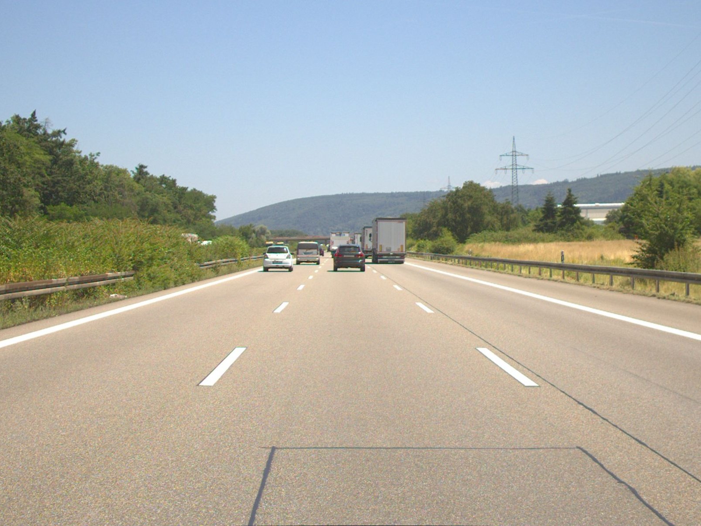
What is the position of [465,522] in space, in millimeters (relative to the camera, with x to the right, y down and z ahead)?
(637, 1425, 8308)

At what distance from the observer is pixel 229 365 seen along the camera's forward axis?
62.0 feet

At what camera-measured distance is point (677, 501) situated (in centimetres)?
900

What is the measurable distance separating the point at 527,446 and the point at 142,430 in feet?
10.4

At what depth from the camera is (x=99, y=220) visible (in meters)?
50.9

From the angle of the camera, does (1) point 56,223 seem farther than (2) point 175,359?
Yes

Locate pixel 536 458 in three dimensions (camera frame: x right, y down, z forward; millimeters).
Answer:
(1333, 1396, 10782)

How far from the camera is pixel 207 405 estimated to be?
560 inches

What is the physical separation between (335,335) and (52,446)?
46.4ft

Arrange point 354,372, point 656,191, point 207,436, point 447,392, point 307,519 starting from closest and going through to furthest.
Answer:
point 307,519, point 207,436, point 447,392, point 354,372, point 656,191

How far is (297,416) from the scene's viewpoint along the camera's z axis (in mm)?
13375

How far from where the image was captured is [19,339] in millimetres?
23594

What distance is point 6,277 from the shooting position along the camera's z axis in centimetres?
3289

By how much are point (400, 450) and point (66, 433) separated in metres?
2.78

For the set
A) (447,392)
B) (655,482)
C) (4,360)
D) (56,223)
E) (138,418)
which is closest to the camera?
(655,482)

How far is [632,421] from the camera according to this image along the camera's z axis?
1304cm

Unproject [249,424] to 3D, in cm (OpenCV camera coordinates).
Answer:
(-86, 137, 1284)

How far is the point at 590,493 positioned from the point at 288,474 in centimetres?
206

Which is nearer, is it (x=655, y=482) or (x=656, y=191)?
(x=655, y=482)

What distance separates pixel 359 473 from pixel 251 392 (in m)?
5.54

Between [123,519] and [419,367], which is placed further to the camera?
[419,367]

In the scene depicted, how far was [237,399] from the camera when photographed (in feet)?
48.3

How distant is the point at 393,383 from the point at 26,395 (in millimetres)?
4008
